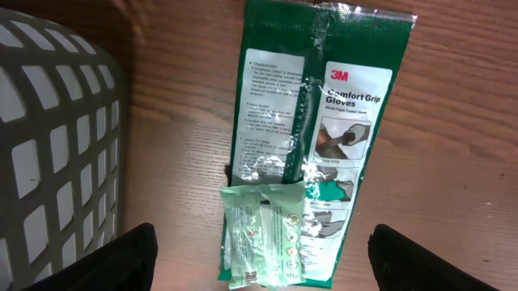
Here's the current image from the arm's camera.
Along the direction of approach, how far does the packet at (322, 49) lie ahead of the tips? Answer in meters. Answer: 0.166 metres
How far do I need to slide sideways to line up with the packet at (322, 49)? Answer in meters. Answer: right by 0.053 metres
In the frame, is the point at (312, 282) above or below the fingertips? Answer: below
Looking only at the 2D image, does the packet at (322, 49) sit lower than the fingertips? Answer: no
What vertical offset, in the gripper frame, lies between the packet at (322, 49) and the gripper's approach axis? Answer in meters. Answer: up by 0.047 metres
